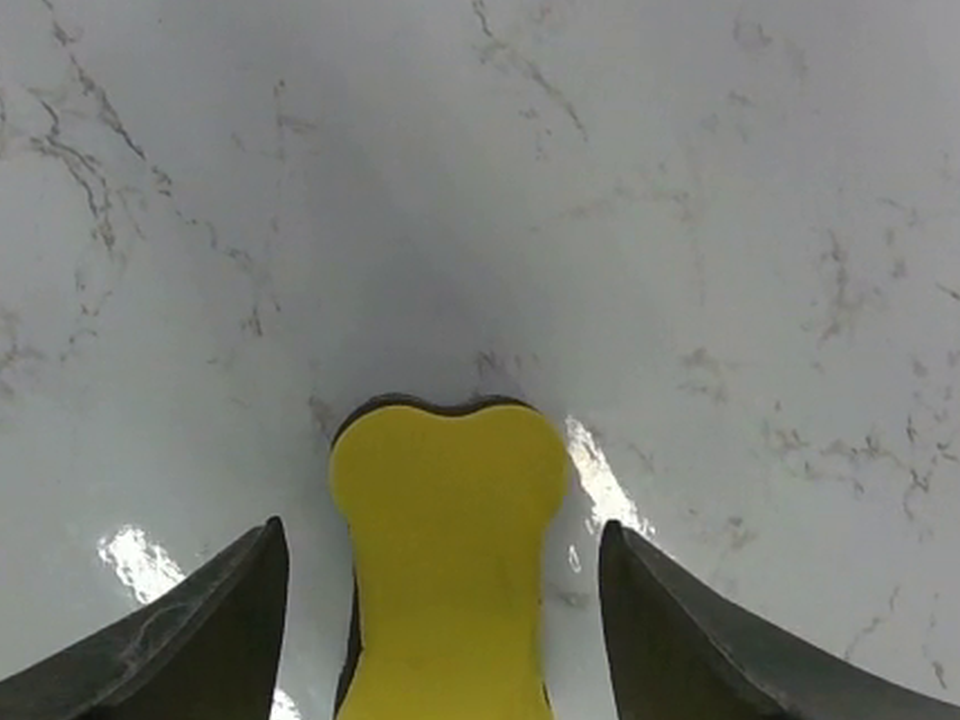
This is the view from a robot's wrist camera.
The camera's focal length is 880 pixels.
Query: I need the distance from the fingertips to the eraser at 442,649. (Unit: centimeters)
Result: 1.7 cm
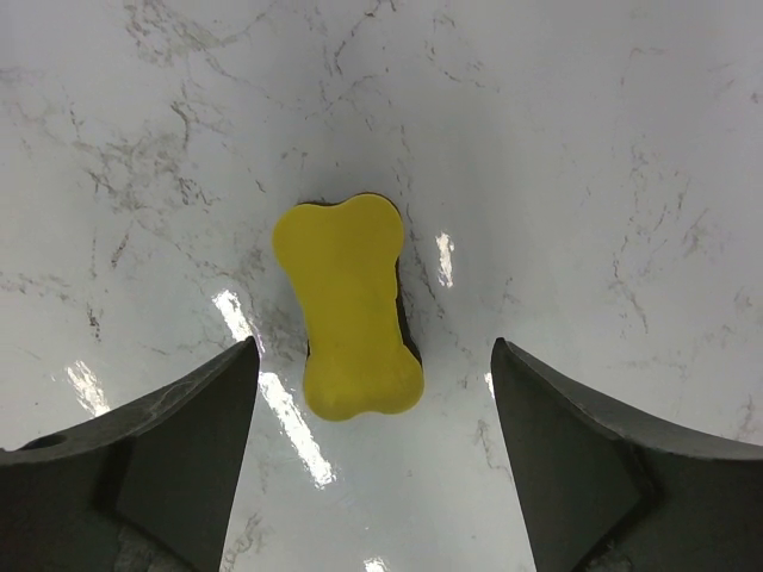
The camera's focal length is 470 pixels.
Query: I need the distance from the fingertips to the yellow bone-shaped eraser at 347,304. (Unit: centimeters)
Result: 1.8 cm
